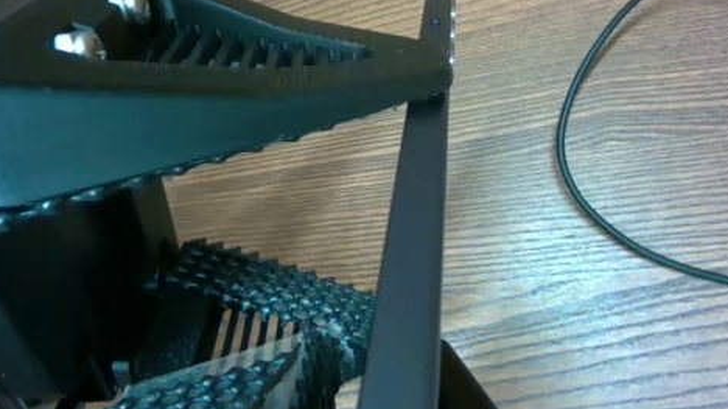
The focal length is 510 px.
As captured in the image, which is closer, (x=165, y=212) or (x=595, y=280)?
(x=165, y=212)

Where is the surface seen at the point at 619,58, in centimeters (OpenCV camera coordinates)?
(16.7, -9.5, 31.6)

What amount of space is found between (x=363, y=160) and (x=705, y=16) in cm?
24.2

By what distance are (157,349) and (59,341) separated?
35 mm

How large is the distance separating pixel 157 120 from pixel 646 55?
0.33 meters

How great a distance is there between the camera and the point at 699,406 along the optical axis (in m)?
0.25

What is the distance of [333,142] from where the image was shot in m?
0.36

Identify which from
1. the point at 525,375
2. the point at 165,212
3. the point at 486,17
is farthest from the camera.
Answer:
the point at 486,17

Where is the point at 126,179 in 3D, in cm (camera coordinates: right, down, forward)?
(-3.8, -0.4, 8.3)

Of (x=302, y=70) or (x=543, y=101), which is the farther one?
(x=543, y=101)

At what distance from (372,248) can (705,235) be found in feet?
0.64

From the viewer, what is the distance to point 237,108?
80mm

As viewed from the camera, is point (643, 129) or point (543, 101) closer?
point (643, 129)

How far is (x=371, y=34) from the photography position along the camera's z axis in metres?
0.10

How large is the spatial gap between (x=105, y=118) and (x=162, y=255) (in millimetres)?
86

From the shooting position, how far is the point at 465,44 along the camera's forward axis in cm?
35.1

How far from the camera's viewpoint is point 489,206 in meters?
0.31

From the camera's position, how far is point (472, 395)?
0.07 m

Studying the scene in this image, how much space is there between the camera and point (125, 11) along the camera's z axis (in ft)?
0.32

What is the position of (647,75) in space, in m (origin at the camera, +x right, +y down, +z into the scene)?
(0.181, -0.082, 0.308)

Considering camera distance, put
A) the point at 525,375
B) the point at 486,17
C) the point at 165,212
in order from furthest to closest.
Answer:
the point at 486,17 > the point at 525,375 > the point at 165,212

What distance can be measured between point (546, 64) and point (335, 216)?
0.17m

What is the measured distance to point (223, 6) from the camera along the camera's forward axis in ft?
0.34
